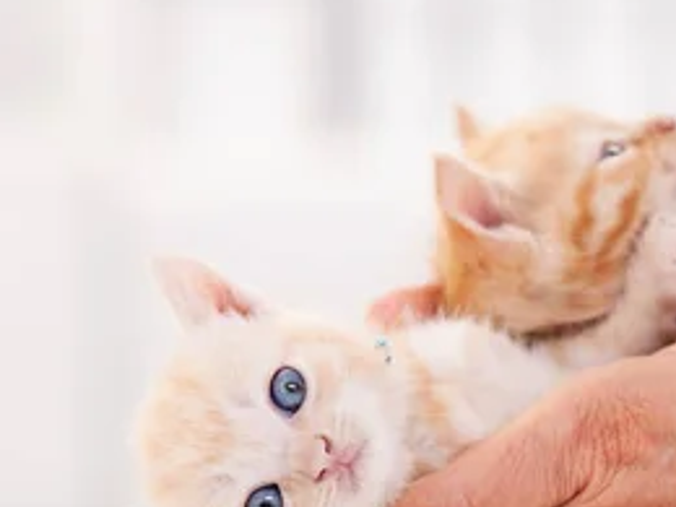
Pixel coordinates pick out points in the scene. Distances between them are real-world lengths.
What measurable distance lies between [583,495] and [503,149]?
0.21 m

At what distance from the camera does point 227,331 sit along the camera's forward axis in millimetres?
882

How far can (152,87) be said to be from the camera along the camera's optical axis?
2.46 meters

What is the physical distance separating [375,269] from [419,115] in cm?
29

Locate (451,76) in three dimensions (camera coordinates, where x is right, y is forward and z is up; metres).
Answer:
(0.13, 2.20, 0.20)

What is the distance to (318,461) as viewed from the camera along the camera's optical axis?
82 centimetres

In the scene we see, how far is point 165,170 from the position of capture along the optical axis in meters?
2.08

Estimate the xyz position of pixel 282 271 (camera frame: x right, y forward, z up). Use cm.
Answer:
(-6, 200, -2)

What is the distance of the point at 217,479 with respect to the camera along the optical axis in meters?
0.84

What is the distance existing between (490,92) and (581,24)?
13cm

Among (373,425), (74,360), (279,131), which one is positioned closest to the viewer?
(373,425)

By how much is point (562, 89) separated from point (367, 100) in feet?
0.78

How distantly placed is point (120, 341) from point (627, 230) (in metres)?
1.19

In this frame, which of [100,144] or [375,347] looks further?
[100,144]

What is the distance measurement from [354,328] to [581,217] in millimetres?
120

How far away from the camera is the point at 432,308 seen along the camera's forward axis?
927 mm

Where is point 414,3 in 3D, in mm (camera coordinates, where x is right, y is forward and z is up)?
(88, 2187, 285)

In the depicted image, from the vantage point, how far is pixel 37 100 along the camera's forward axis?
2.12 meters

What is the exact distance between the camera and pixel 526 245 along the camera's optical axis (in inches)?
34.7

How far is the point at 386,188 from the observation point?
202 cm

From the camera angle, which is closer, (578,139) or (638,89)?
(578,139)

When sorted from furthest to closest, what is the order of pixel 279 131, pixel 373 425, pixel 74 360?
pixel 279 131
pixel 74 360
pixel 373 425
